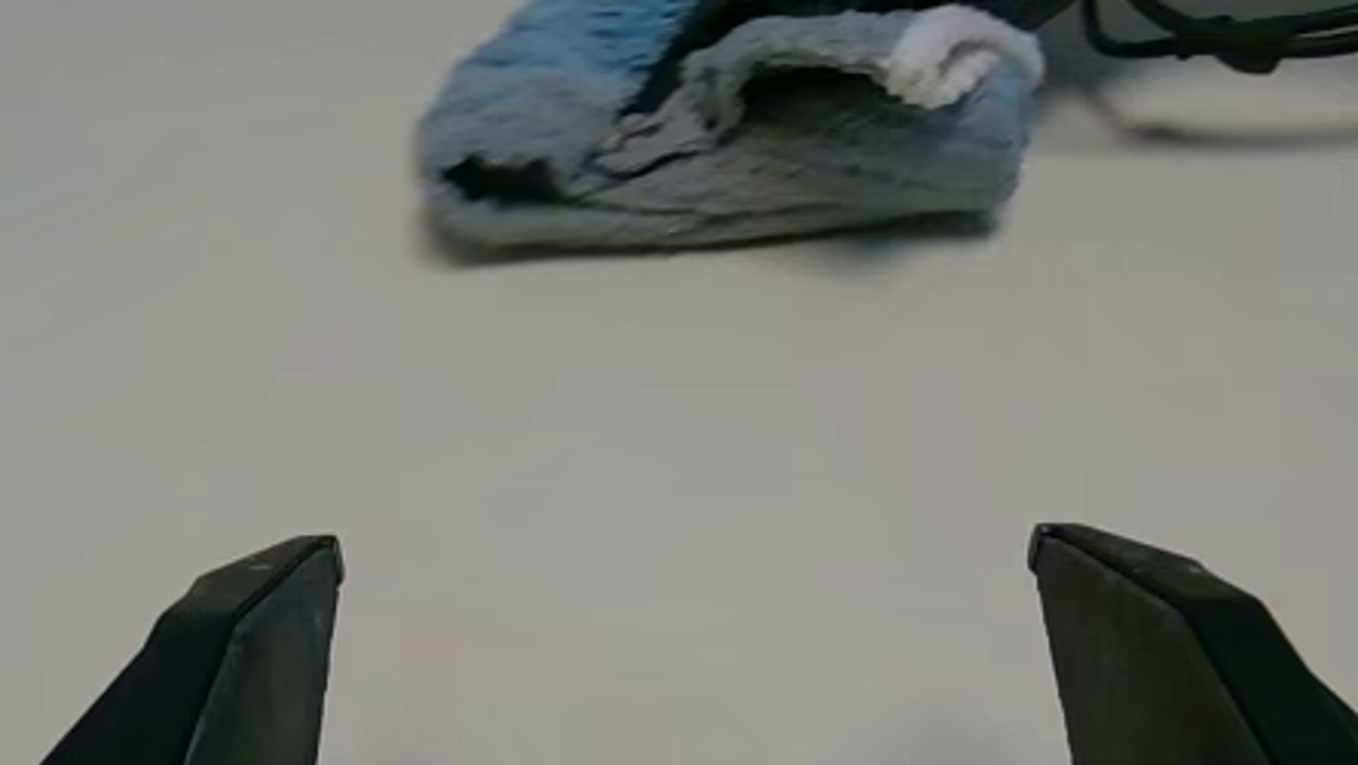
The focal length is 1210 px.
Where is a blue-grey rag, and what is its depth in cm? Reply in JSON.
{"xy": [812, 123], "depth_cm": 27.7}
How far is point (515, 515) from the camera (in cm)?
24.0
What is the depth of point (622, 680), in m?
0.207
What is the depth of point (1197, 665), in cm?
10.5
